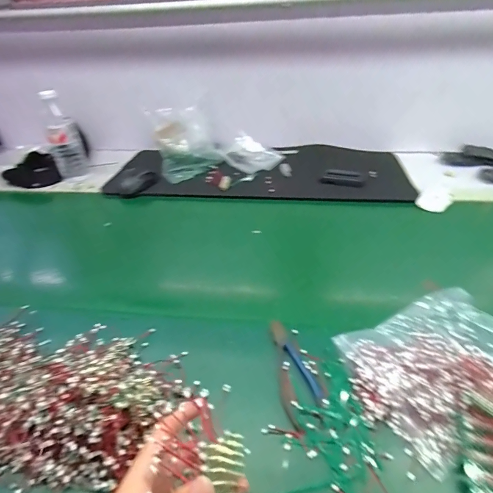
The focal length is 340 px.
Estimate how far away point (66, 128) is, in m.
0.850
